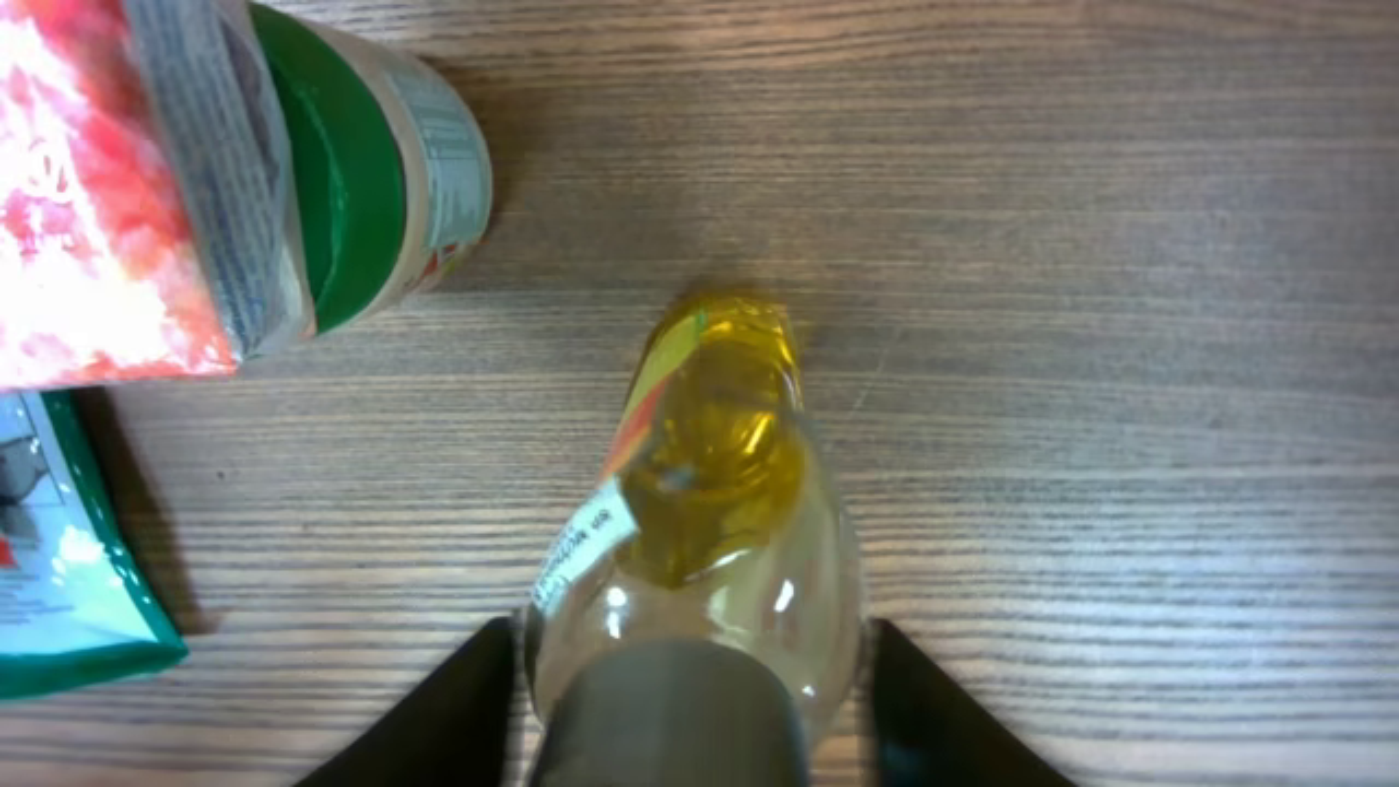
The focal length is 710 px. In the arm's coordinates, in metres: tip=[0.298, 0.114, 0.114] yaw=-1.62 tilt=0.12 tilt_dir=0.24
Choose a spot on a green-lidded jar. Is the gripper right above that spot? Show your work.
Green-lidded jar: pixel (390, 162)
Going straight down, the gripper lands at: (709, 378)
Error right in the picture ≈ -0.060 m
Error up in the picture ≈ 0.063 m
Picture right, in the arm's axes = (cos(yaw), sin(yaw)) = (cos(-1.62), sin(-1.62)) = (-0.049, -0.999)
Picture up, in the arm's axes = (-sin(yaw), cos(yaw)) = (0.999, -0.049)
Move = error right · picture right + error up · picture up = -0.060 · (-0.049, -0.999) + 0.063 · (0.999, -0.049) = (0.066, 0.057) m
Target = tip + move = (0.298, 0.114) + (0.066, 0.057) = (0.364, 0.171) m
Distance to move = √(0.066² + 0.057²) = 0.087 m
Lined up (within 0.02 m)? 0.087 ≥ 0.02, so no
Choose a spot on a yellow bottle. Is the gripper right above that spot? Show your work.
Yellow bottle: pixel (702, 556)
Going straight down, the gripper lands at: (709, 378)
Error right in the picture ≈ 0.001 m
Error up in the picture ≈ 0.013 m, after correcting for the viewing angle (in raw pixels, the point is below the landing spot)
Picture right, in the arm's axes = (cos(yaw), sin(yaw)) = (cos(-1.62), sin(-1.62)) = (-0.049, -0.999)
Picture up, in the arm's axes = (-sin(yaw), cos(yaw)) = (0.999, -0.049)
Move = error right · picture right + error up · picture up = 0.001 · (-0.049, -0.999) + 0.013 · (0.999, -0.049) = (0.013, -0.002) m
Target = tip + move = (0.298, 0.114) + (0.013, -0.002) = (0.311, 0.112) m
Distance to move = √(0.013² + (-0.002)²) = 0.013 m
Lined up (within 0.02 m)? 0.013 < 0.02, so yes
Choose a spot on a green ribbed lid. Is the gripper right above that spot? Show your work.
Green ribbed lid: pixel (346, 162)
Going straight down, the gripper lands at: (709, 378)
Error right in the picture ≈ -0.061 m
Error up in the picture ≈ 0.063 m
Picture right, in the arm's axes = (cos(yaw), sin(yaw)) = (cos(-1.62), sin(-1.62)) = (-0.049, -0.999)
Picture up, in the arm's axes = (-sin(yaw), cos(yaw)) = (0.999, -0.049)
Move = error right · picture right + error up · picture up = -0.061 · (-0.049, -0.999) + 0.063 · (0.999, -0.049) = (0.066, 0.058) m
Target = tip + move = (0.298, 0.114) + (0.066, 0.058) = (0.364, 0.172) m
Distance to move = √(0.066² + 0.058²) = 0.088 m
Lined up (within 0.02 m)? 0.088 ≥ 0.02, so no
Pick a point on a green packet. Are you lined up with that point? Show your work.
Green packet: pixel (84, 624)
Going straight down, the gripper lands at: (709, 378)
Error right in the picture ≈ -0.219 m
Error up in the picture ≈ -0.091 m
Picture right, in the arm's axes = (cos(yaw), sin(yaw)) = (cos(-1.62), sin(-1.62)) = (-0.049, -0.999)
Picture up, in the arm's axes = (-sin(yaw), cos(yaw)) = (0.999, -0.049)
Move = error right · picture right + error up · picture up = -0.219 · (-0.049, -0.999) + (-0.091) · (0.999, -0.049) = (-0.080, 0.223) m
Target = tip + move = (0.298, 0.114) + (-0.080, 0.223) = (0.218, 0.337) m
Distance to move = √((-0.080)² + 0.223²) = 0.237 m
Lined up (within 0.02 m)? 0.237 ≥ 0.02, so no
